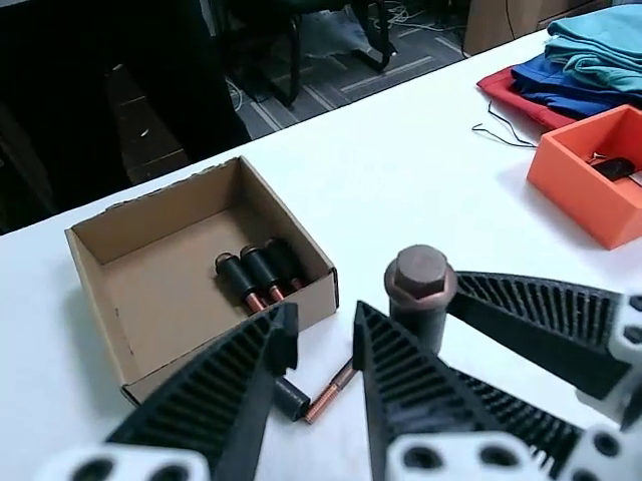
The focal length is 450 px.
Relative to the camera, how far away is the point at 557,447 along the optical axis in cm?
10.2

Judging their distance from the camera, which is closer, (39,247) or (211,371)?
(211,371)

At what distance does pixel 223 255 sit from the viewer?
0.36 m

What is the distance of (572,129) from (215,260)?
32.3cm

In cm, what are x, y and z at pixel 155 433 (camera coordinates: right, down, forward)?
(-2.9, 3.5, 8.1)

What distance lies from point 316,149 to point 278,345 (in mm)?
373

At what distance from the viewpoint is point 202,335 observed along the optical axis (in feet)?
1.11

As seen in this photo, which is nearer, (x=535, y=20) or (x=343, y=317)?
(x=343, y=317)

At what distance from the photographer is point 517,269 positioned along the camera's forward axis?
0.36 metres

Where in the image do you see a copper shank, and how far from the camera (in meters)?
(330, 392), 0.294 meters

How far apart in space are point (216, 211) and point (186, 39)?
21.00 inches

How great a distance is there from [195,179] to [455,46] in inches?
68.35

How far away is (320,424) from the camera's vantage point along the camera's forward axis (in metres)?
0.29

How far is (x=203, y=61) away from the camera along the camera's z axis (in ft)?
2.81

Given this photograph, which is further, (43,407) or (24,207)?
(24,207)

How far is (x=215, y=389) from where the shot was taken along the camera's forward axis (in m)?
0.10

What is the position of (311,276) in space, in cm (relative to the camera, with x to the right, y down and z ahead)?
(-0.8, 2.8, 34.6)

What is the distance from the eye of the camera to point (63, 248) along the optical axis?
40.7 centimetres
